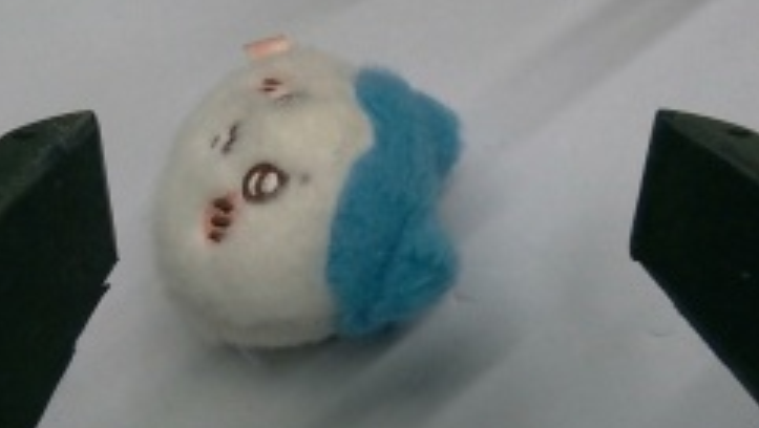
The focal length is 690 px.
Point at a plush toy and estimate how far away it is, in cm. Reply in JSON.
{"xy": [303, 202], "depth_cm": 11.5}
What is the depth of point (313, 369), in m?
0.132
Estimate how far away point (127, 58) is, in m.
0.201
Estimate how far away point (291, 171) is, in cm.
11.7
